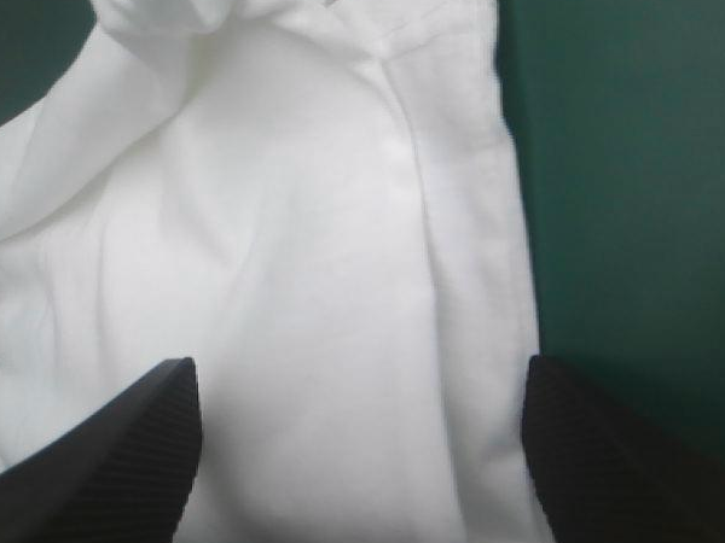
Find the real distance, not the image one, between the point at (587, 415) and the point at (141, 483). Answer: 2.8 inches
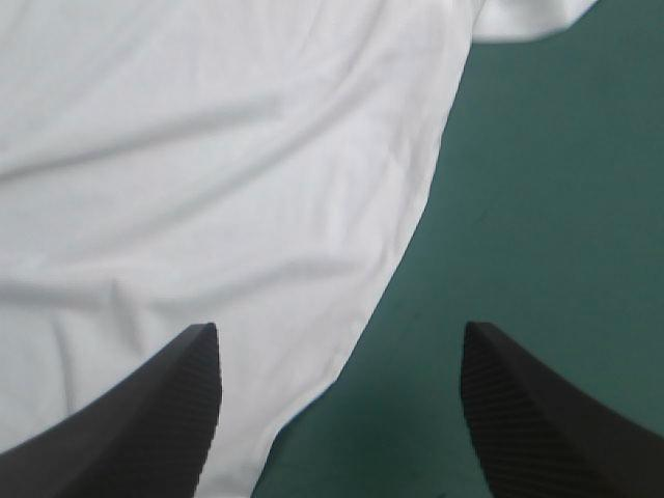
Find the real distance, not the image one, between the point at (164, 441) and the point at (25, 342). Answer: 12.4 inches
